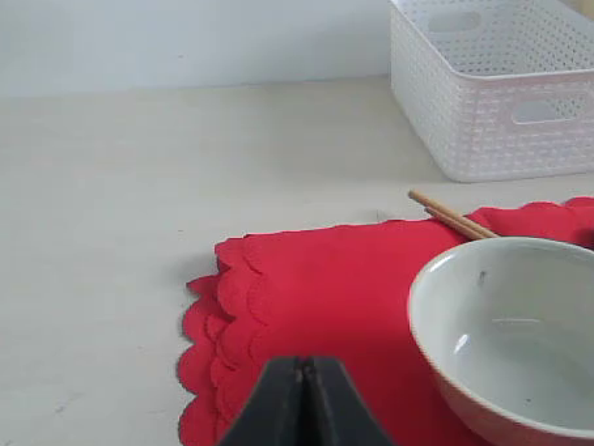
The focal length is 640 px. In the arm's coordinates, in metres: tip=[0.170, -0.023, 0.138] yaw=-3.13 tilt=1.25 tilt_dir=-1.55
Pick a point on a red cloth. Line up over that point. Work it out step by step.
Red cloth: pixel (317, 291)
Where the gripper would land: below the picture
Error right in the picture ≈ 0.005 m
Error up in the picture ≈ 0.207 m
Picture right, in the arm's axes = (cos(yaw), sin(yaw)) = (cos(-3.13), sin(-3.13)) = (-1.000, -0.012)
Picture up, in the arm's axes = (-sin(yaw), cos(yaw)) = (0.012, -1.000)
Move = error right * picture right + error up * picture up = 0.005 * (-1.000, -0.012) + 0.207 * (0.012, -1.000) = (-0.003, -0.207) m
Goal = tip + move = (0.170, -0.023) + (-0.003, -0.207) = (0.167, -0.230) m
Distance to move = sqrt((-0.003)^2 + (-0.207)^2) = 0.207 m
Lined up before the move (within 0.02 m)? 0.207 >= 0.02, so no
